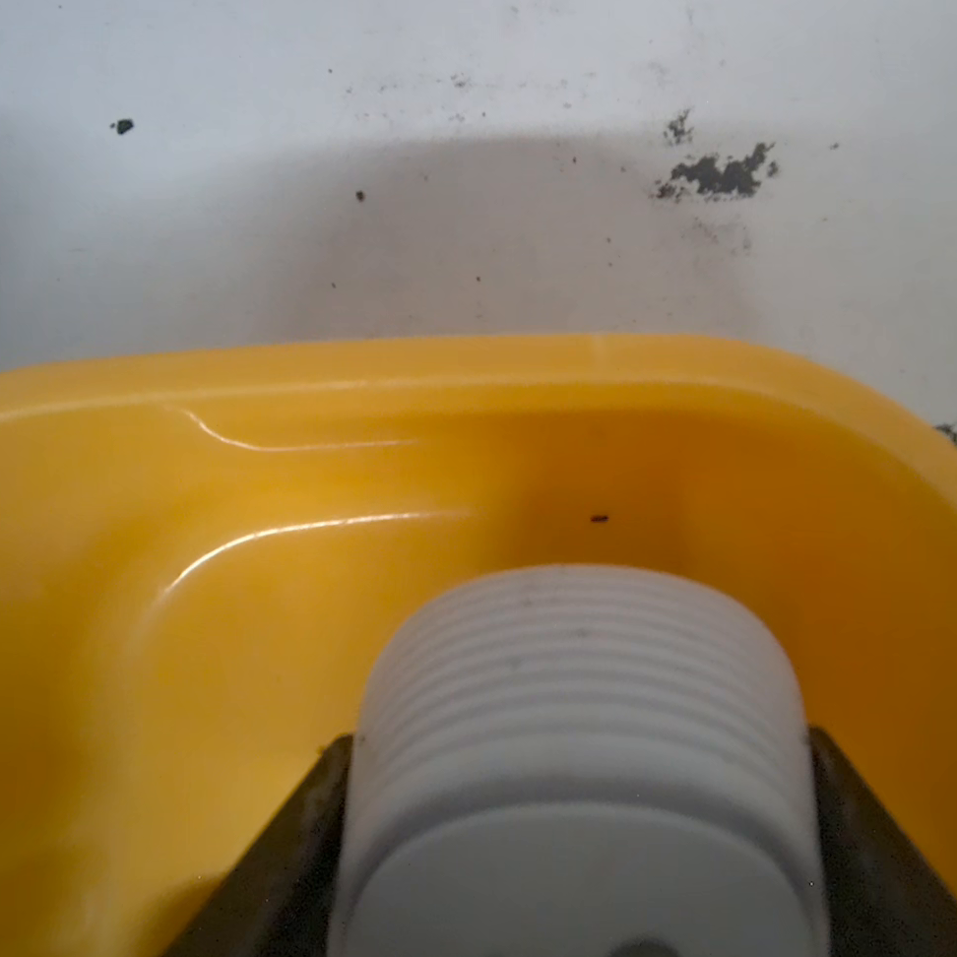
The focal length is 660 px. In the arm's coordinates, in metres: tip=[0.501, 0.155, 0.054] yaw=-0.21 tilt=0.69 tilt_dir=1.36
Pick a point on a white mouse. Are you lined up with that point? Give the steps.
White mouse: pixel (579, 705)
Going straight down, the gripper lands at: (581, 765)
Error right in the image ≈ -0.001 m
Error up in the image ≈ 0.013 m
Image right, in the arm's axes = (cos(yaw), sin(yaw)) = (cos(-0.21), sin(-0.21)) = (0.978, -0.208)
Image up, in the arm's axes = (-sin(yaw), cos(yaw)) = (0.208, 0.978)
Move = error right * image right + error up * image up = -0.001 * (0.978, -0.208) + 0.013 * (0.208, 0.978) = (0.002, 0.013) m
Target = tip + move = (0.501, 0.155) + (0.002, 0.013) = (0.503, 0.168) m
Distance to move = sqrt(0.002^2 + 0.013^2) = 0.013 m
Lined up (within 0.02 m)? 0.013 < 0.02, so yes
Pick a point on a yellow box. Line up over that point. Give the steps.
Yellow box: pixel (253, 377)
Going straight down, the gripper lands at: (581, 765)
Error right in the image ≈ -0.039 m
Error up in the image ≈ 0.046 m
Image right, in the arm's axes = (cos(yaw), sin(yaw)) = (cos(-0.21), sin(-0.21)) = (0.978, -0.208)
Image up, in the arm's axes = (-sin(yaw), cos(yaw)) = (0.208, 0.978)
Move = error right * image right + error up * image up = -0.039 * (0.978, -0.208) + 0.046 * (0.208, 0.978) = (-0.029, 0.053) m
Target = tip + move = (0.501, 0.155) + (-0.029, 0.053) = (0.472, 0.208) m
Distance to move = sqrt((-0.029)^2 + 0.053^2) = 0.060 m
Lined up before the move (within 0.02 m)? 0.060 >= 0.02, so no
